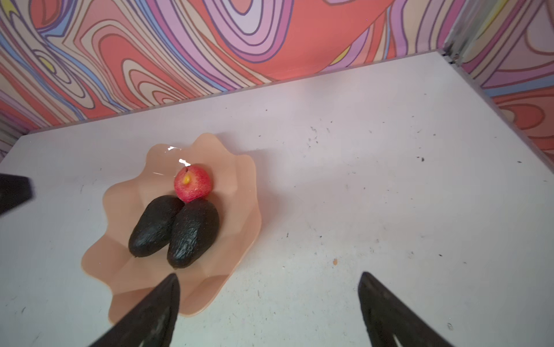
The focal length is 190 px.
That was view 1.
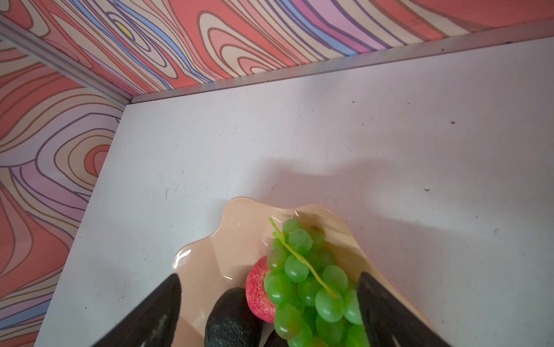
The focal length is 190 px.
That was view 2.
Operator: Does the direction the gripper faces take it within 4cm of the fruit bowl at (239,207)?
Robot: No.
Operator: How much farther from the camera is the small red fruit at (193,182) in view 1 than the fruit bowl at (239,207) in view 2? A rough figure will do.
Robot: 9cm.
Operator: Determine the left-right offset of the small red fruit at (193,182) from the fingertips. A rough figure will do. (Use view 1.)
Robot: 11cm left.
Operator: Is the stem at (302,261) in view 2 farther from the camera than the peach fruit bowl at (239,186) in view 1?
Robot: No.
